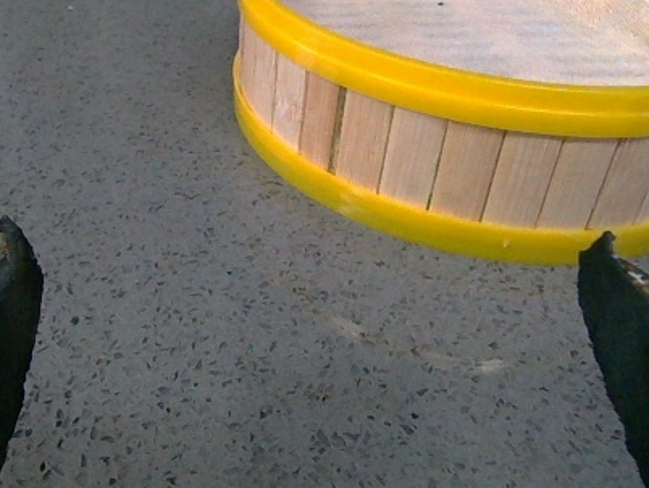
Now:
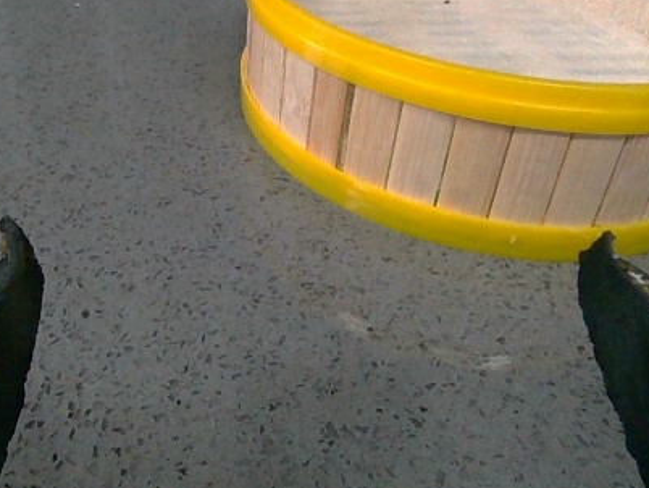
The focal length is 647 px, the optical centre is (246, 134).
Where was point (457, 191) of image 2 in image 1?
[450, 195]
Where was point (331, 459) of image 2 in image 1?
[322, 467]
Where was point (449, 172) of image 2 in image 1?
[441, 175]
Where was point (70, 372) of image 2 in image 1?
[58, 380]
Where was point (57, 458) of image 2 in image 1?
[45, 467]
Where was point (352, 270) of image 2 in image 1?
[344, 275]
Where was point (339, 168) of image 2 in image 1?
[331, 172]
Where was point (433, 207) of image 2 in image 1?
[425, 211]
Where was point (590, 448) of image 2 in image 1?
[582, 454]
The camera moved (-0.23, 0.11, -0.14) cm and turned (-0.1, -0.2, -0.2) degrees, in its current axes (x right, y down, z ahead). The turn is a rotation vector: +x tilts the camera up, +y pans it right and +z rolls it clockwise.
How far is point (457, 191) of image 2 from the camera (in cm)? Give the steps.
In image 1: (450, 195)
Lens distortion: small
With the camera's turn undone = (450, 195) rotated by (0.1, 0.2, 0.2) degrees = (452, 195)
Parallax in x = 452 − 457 = -5 px, too small to triangulate
Depth by eye ≈ 21.5 cm
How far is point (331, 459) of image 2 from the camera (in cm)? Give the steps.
In image 1: (322, 467)
Lens distortion: small
With the camera's turn undone = (322, 467) rotated by (0.1, 0.2, 0.2) degrees = (323, 466)
Parallax in x = 323 − 331 = -8 px, too small to triangulate
Depth by eye ≈ 15.7 cm
